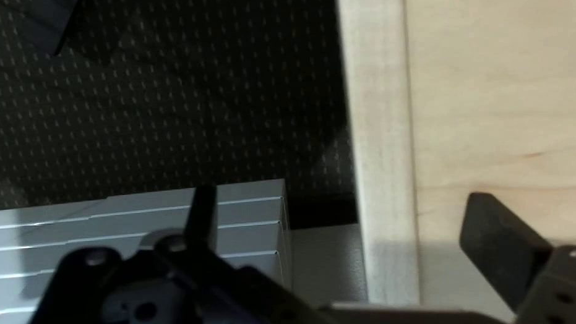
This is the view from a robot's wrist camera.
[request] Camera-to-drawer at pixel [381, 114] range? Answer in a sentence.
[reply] From the look of it, the drawer at pixel [381, 114] is 0.150 m from the camera.
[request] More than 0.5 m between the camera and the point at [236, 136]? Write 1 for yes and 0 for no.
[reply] 1
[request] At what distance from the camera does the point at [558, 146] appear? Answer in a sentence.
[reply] The range from the camera to the point at [558, 146] is 0.155 m.
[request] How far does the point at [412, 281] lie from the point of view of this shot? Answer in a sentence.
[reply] From the look of it, the point at [412, 281] is 0.171 m from the camera.
